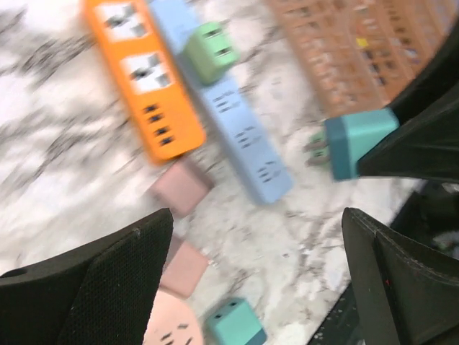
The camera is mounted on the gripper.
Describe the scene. Several colourful block-like pieces lie on a white, marble-patterned surface, including a long orange piece and a long blue piece. Dark gripper-like shapes come in from the edges, and a teal block is next to the one at the upper right. A tan object with rows of marks or holes is in the upper right corner.
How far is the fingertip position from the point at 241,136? Close to 18.4 centimeters.
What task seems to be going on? The gripper seems to be handling small coloured blocks on a marble-patterned surface.
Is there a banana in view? No, no banana is visible.
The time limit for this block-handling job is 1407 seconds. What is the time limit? 1407 seconds
